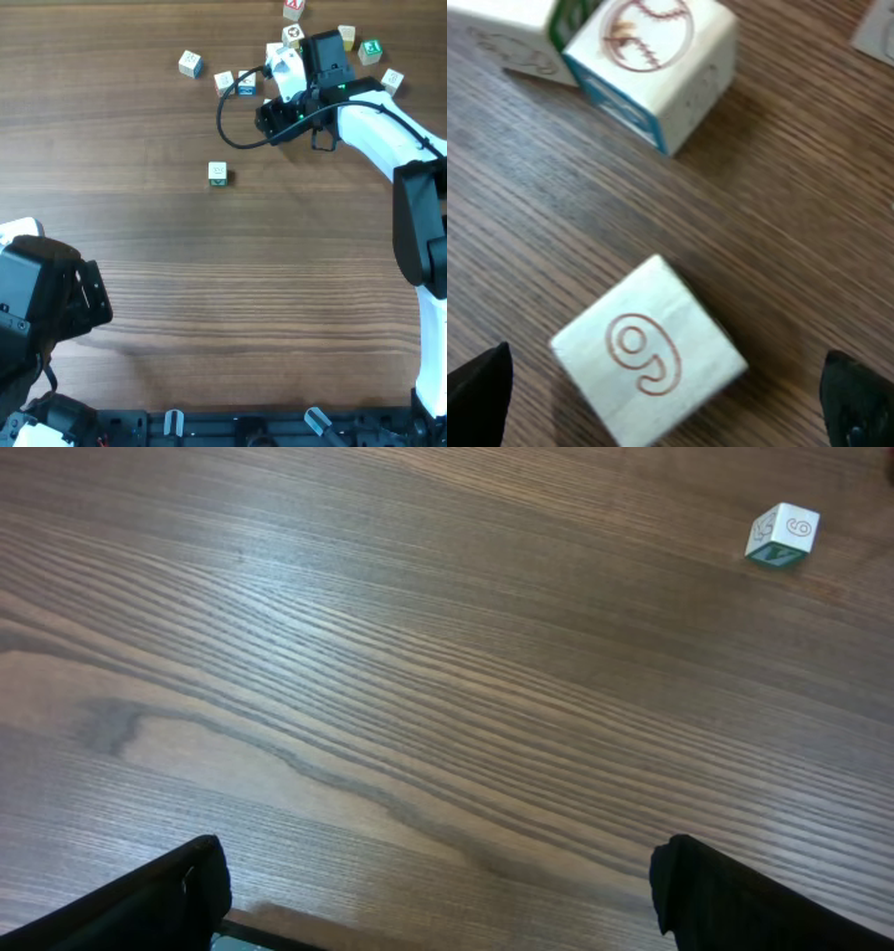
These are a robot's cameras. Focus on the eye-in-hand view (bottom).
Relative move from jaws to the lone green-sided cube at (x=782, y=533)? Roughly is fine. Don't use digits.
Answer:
twenty-four centimetres to the right / four centimetres up / twenty-six centimetres forward
